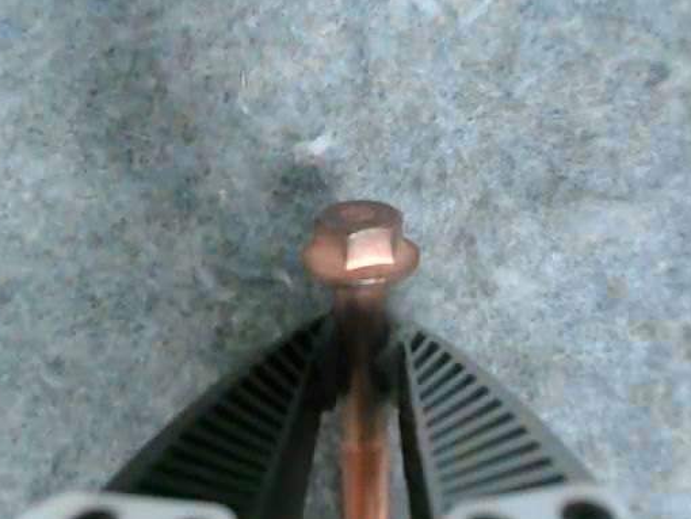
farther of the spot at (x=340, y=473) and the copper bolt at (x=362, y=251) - The spot at (x=340, y=473)
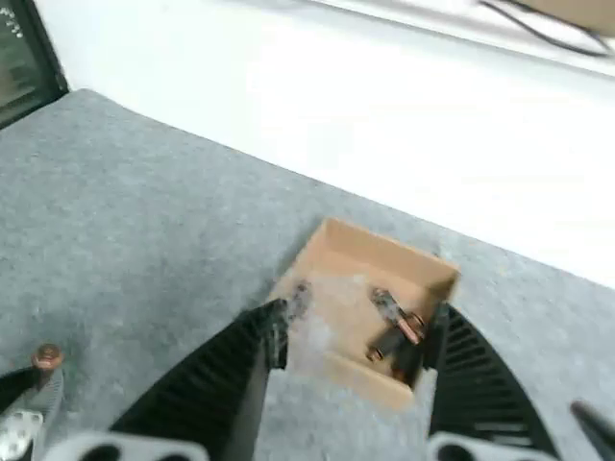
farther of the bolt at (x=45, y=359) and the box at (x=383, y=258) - The box
